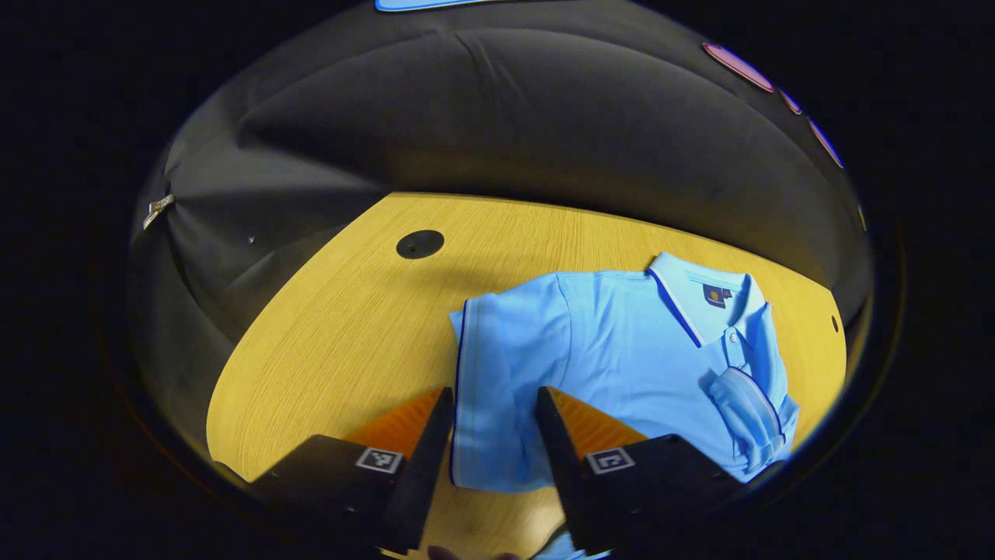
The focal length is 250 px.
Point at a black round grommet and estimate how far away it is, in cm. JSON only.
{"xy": [420, 243], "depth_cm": 24.1}
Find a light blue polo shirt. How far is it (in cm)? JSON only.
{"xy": [638, 350], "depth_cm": 15.3}
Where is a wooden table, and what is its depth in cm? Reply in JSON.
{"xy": [341, 334], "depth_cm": 16.7}
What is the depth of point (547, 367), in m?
0.152
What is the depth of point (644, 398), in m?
0.129
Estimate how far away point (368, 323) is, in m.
0.177
